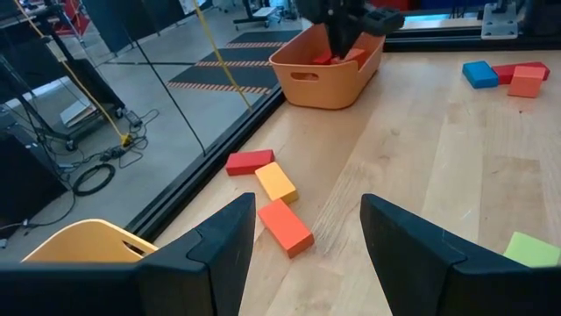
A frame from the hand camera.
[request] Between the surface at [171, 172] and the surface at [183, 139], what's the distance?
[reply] 37.5 centimetres
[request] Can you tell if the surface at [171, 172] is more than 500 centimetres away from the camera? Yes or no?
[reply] no
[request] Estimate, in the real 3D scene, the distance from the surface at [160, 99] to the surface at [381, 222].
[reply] 305.7 centimetres
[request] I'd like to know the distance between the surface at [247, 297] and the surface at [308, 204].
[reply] 11.2 centimetres
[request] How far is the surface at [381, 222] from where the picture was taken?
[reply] 8.8 centimetres
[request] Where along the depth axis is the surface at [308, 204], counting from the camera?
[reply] 31.0 centimetres
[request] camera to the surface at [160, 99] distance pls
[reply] 281.2 centimetres
